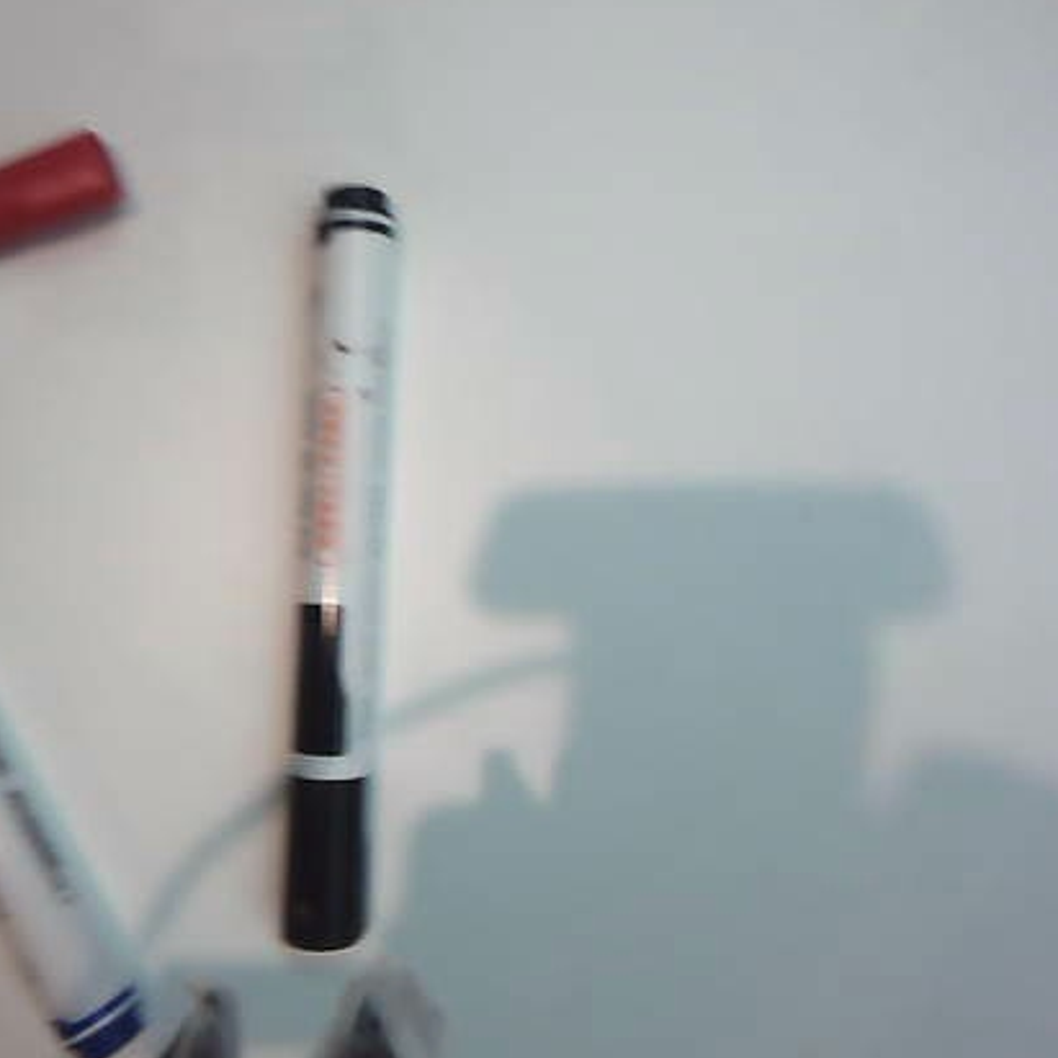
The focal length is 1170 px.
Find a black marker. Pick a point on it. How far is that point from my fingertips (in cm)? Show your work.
Where the fingertips would meet: at (291, 995), depth: about 9.6 cm
Black marker: at (325, 879), depth: about 21.4 cm
Forward = object depth - fingertip depth = 21.4 - 9.6 = 11.8 cm
Right of the fingertips: about -0.5 cm
Down from the fingertips: about 2.5 cm
Straight-line distance = sqrt(forward^2 + right^2 + down^2) = sqrt(11.8^2 + (-0.5)^2 + 2.5^2) = 12.1 cm
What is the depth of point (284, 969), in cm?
22.8
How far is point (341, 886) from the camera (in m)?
0.21
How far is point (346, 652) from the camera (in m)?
0.22
